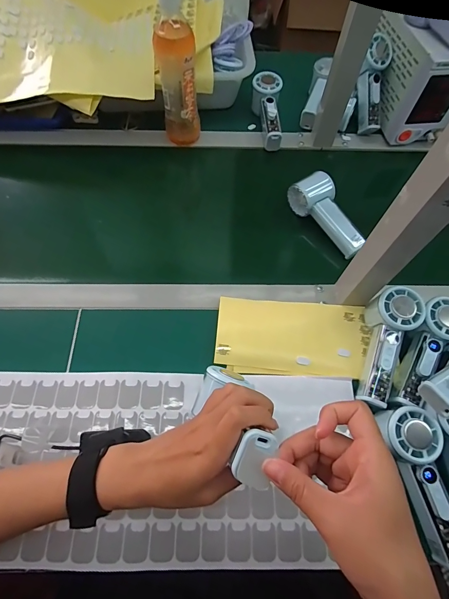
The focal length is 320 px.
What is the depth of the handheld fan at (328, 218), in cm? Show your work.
Endpoints: (305, 177), (350, 259)
Physical size ≈ 15.0 cm
Apparent size = √((350 - 305)² + (259 - 177)²) = 94 px
Depth = focal length · physical size / apparent size = 320 · 15.0 / 94 = 51.1 cm
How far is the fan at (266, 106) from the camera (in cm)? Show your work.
Endpoints: (267, 71), (265, 150)
Physical size ≈ 15.6 cm
Apparent size = √((267 - 265)² + (150 - 71)²) = 79 px
Depth = focal length · physical size / apparent size = 320 · 15.6 / 79 = 63.2 cm
